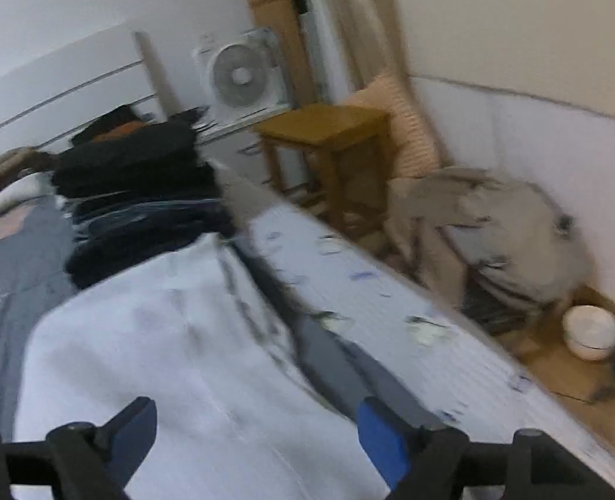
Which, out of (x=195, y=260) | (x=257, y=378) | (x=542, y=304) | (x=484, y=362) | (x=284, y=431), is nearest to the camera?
(x=284, y=431)

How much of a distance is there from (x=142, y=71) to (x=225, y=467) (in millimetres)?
1803

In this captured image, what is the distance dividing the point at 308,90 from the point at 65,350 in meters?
1.599

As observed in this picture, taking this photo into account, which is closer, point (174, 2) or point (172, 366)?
point (172, 366)

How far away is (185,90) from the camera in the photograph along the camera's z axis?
1.811 meters

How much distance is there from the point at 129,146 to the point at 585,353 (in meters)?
1.042

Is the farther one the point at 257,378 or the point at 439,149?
the point at 439,149

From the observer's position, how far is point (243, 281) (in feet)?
1.509

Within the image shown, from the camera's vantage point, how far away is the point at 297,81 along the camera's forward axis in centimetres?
170.8

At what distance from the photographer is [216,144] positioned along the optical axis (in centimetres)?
163.5

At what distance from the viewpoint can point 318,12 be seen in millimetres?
1511

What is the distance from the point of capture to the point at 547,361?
0.876 meters

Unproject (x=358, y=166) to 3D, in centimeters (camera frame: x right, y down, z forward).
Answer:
(15.2, -24.6, 126.6)

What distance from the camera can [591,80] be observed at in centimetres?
72.8

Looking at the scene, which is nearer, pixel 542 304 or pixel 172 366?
pixel 172 366

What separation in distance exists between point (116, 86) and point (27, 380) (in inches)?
64.44

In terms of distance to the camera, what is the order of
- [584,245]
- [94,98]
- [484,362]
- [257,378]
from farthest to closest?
[94,98] > [584,245] > [484,362] > [257,378]

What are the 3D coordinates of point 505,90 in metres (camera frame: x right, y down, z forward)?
(0.499, -0.406, 0.964)

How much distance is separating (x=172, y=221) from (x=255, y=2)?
4.627 ft

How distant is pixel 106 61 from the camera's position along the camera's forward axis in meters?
1.575

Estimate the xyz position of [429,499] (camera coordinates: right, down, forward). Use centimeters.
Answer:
(2.2, 4.0, 6.2)

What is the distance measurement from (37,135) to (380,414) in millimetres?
1878

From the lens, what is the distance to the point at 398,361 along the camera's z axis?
0.445 m
